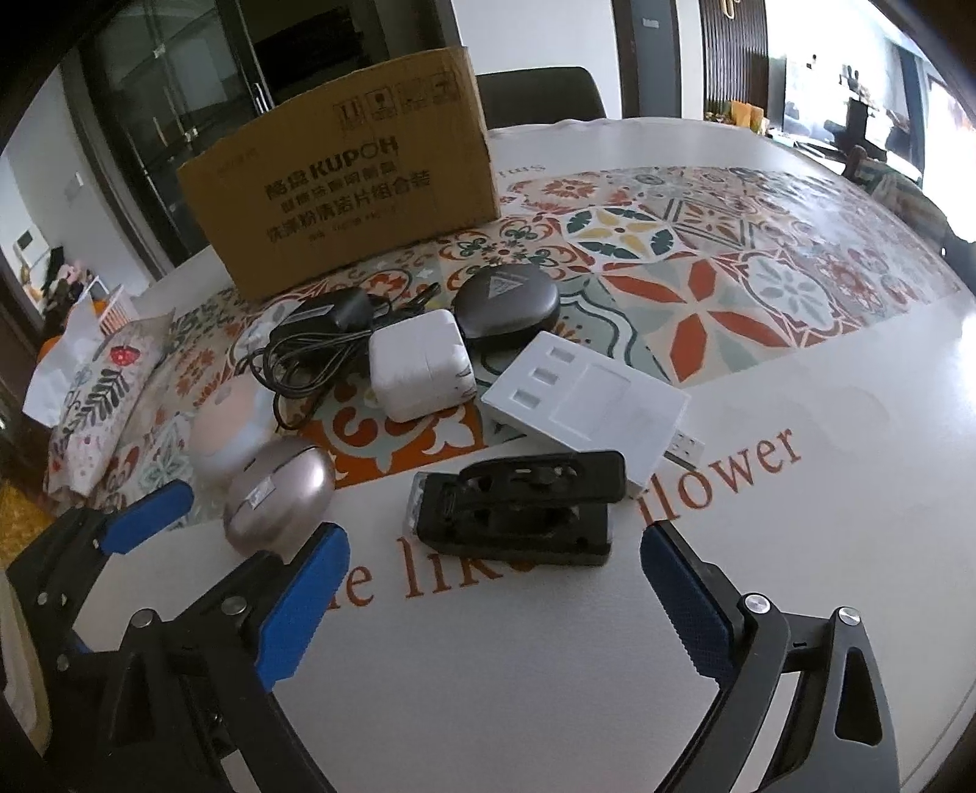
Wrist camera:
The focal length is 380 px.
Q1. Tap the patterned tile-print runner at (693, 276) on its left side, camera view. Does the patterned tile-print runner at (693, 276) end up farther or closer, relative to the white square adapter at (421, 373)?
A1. farther

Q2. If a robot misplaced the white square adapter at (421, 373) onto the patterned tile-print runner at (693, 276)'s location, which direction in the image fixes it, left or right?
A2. left

